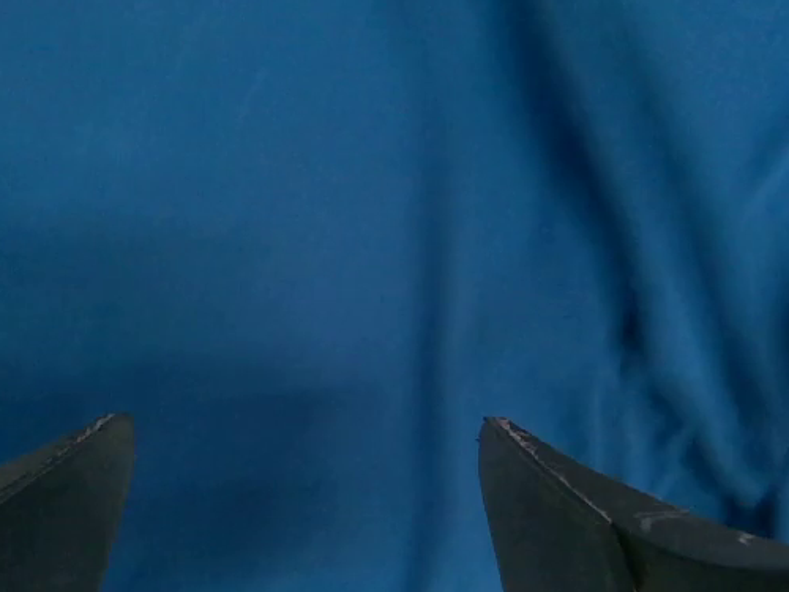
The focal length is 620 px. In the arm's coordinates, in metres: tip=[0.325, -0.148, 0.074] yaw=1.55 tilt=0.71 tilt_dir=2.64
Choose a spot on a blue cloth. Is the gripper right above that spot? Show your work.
Blue cloth: pixel (313, 223)
Going straight down, the gripper lands at: (247, 372)
Offset right in the image ≈ 0.022 m
Offset up in the image ≈ 0.045 m
Image right, in the arm's axes = (cos(yaw), sin(yaw)) = (cos(1.55), sin(1.55)) = (0.021, 1.000)
Image up, in the arm's axes = (-sin(yaw), cos(yaw)) = (-1.000, 0.021)
Move = offset right * image right + offset up * image up = 0.022 * (0.021, 1.000) + 0.045 * (-1.000, 0.021) = (-0.045, 0.023) m
New position = tip + move = (0.325, -0.148) + (-0.045, 0.023) = (0.280, -0.125) m
Length of the move = sqrt((-0.045)^2 + 0.023^2) = 0.051 m
Lined up (within 0.02 m)? 0.051 >= 0.02, so no
